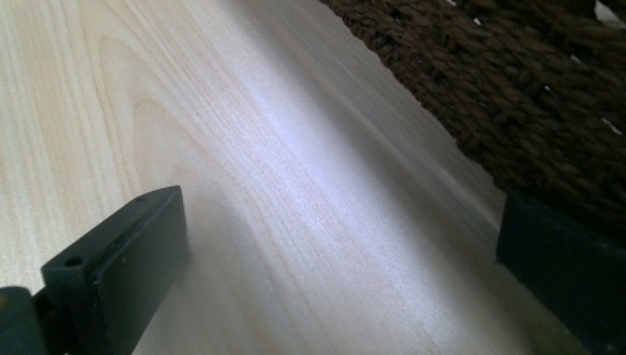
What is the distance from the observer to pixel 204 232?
0.10m

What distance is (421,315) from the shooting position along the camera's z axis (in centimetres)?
8.8

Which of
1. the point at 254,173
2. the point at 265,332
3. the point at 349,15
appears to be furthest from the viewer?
the point at 349,15

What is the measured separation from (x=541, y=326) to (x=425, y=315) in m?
0.03

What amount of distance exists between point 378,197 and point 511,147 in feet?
0.13

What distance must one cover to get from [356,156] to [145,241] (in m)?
0.07

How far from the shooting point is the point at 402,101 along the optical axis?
12.1cm

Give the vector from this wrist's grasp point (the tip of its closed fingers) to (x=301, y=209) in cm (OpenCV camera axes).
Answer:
(-1.2, 0.4, -1.0)

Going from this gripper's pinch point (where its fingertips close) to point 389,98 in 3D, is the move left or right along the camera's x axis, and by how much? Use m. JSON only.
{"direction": "right", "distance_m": 0.020}

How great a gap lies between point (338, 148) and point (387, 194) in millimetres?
23

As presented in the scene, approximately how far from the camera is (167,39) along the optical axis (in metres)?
0.14

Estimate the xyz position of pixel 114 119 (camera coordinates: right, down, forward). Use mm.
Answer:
(-73, -22, 118)

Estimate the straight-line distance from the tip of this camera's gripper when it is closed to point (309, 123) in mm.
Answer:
28

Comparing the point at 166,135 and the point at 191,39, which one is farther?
the point at 191,39

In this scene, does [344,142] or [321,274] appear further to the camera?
[344,142]

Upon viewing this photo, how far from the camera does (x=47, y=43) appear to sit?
5.40 inches

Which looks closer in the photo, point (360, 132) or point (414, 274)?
point (414, 274)

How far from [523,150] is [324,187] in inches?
2.29

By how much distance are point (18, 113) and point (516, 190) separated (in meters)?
0.17

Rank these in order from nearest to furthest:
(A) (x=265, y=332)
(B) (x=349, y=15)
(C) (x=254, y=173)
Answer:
(A) (x=265, y=332) → (C) (x=254, y=173) → (B) (x=349, y=15)

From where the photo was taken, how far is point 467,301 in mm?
89

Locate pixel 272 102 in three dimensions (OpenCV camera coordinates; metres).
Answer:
(-0.015, -0.028, 0.121)

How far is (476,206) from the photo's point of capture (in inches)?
4.00

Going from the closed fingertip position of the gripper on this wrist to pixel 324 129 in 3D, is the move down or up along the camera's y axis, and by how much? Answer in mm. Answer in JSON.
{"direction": "up", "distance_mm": 24}

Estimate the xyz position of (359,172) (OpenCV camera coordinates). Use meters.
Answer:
(0.016, -0.002, 0.108)

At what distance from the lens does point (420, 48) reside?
10.7 centimetres

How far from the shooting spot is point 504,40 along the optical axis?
0.262 ft
